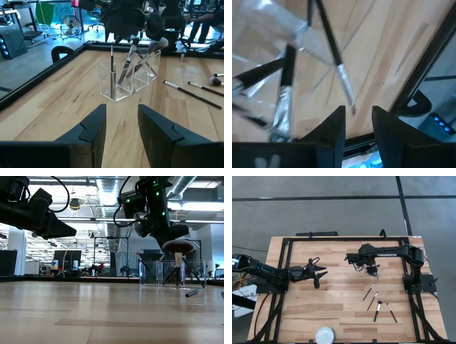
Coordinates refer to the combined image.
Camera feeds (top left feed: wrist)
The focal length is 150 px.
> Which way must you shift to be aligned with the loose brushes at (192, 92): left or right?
right
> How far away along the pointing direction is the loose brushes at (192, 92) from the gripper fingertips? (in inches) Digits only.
10.1
